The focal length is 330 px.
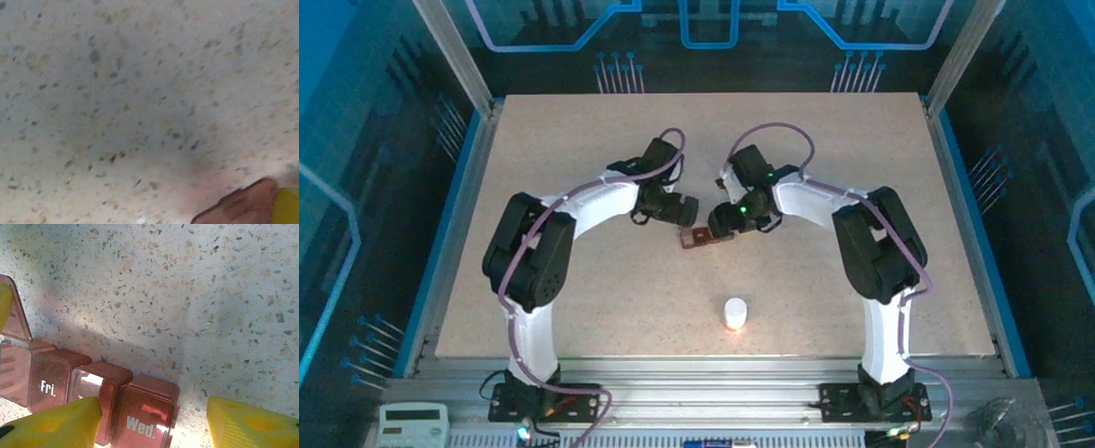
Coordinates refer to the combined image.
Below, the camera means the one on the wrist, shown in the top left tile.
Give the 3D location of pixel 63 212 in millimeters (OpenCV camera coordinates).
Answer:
(-33, 39, 125)

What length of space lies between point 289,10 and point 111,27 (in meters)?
0.068

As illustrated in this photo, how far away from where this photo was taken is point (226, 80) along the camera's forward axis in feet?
0.419

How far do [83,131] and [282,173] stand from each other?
7.9cm

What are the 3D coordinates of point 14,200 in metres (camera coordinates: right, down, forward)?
(-0.052, 0.034, 0.121)

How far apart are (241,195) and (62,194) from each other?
0.069 metres

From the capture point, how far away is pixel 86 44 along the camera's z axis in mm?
118

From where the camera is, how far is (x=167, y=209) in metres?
0.131

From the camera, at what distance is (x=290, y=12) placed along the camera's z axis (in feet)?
0.420

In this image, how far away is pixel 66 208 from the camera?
12.5 centimetres

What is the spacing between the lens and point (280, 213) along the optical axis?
3.83 inches

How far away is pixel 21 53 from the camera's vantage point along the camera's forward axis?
114mm

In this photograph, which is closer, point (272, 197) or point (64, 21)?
point (64, 21)

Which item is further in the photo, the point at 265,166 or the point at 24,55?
the point at 265,166

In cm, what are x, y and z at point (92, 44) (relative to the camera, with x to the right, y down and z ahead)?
(-2.1, -2.5, 11.8)

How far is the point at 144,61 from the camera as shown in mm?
122

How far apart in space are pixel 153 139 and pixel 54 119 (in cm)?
3.8

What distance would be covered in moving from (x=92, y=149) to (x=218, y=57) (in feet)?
0.195

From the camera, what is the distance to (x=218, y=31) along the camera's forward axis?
0.125 metres

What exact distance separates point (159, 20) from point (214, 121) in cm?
4.4
